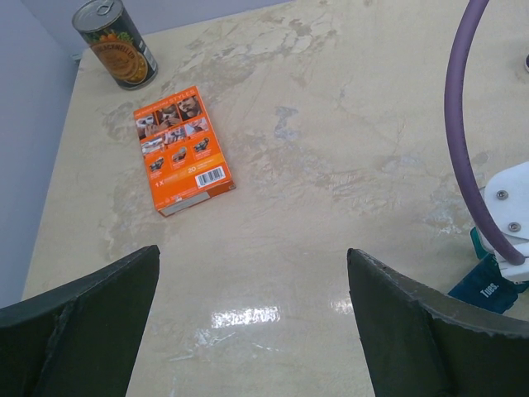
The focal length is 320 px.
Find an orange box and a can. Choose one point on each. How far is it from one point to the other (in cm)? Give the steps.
Orange box: pixel (188, 171), depth ~ 39.9 cm
Can: pixel (103, 22), depth ~ 42.9 cm
Gap in the image plane ~ 23.8 cm
Depth gap = 42.9 - 39.9 = 3.0 cm
Total distance = sqrt(gap in the image plane**2 + depth gap**2) = sqrt(23.8**2 + 3.0**2) = 24.0 cm
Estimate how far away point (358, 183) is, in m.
0.380
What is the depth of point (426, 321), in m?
0.075
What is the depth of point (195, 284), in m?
0.359
